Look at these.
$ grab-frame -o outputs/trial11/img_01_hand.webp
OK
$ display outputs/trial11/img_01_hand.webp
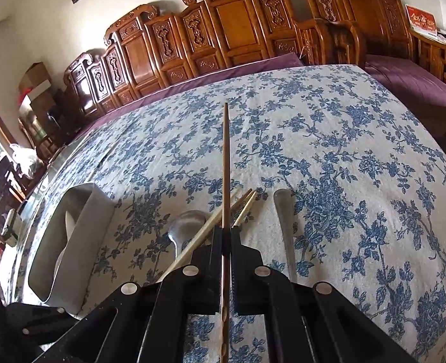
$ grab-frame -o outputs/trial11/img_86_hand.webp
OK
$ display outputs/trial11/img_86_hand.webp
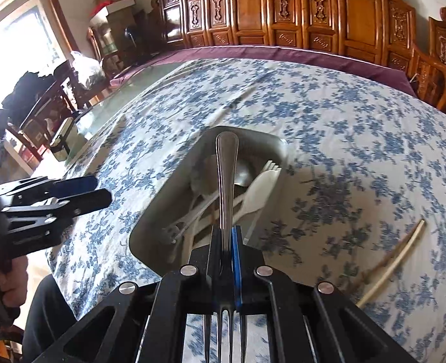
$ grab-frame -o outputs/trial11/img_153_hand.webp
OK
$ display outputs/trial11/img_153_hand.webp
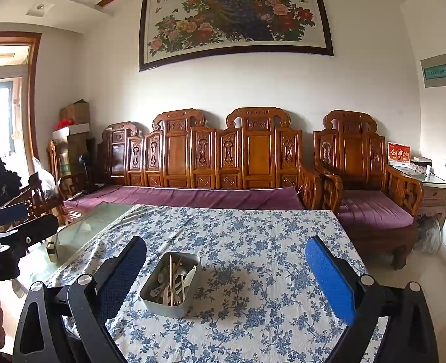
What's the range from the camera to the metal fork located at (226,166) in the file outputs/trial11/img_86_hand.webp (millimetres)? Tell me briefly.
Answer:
Its depth is about 148mm.
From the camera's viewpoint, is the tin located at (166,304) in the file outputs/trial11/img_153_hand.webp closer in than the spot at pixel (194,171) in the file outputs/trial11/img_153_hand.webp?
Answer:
yes
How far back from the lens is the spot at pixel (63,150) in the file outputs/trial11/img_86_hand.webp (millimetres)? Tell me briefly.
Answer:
I'd say 447mm.
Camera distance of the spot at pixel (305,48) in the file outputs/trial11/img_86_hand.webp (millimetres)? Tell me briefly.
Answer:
The spot at pixel (305,48) in the file outputs/trial11/img_86_hand.webp sits about 904mm away.
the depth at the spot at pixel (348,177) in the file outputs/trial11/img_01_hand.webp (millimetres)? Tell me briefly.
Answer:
Approximately 190mm.
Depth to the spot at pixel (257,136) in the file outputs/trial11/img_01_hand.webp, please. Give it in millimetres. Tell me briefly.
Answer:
I'd estimate 290mm.
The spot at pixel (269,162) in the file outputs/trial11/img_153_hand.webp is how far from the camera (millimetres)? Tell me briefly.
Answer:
Roughly 1510mm.
